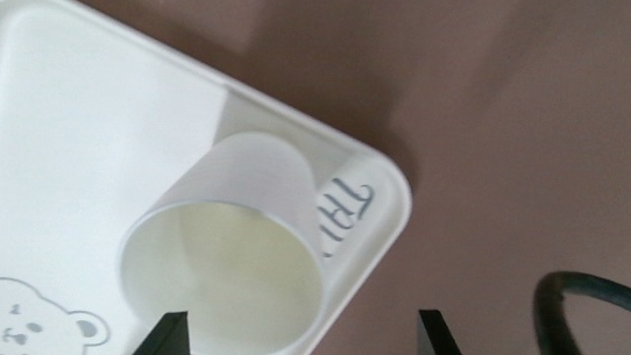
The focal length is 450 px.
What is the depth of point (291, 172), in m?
0.20
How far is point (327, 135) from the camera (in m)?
0.22
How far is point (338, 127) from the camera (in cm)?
22.8
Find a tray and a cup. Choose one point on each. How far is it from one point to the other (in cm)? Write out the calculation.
Tray: at (85, 116), depth ≈ 22.4 cm
Cup: at (225, 250), depth ≈ 20.9 cm
Gap in the image plane ≈ 9.7 cm
Depth gap = 22.4 - 20.9 = 1.5 cm
Total distance = √(gap in the image plane² + depth gap²) = √(9.7² + 1.5²) = 9.8 cm
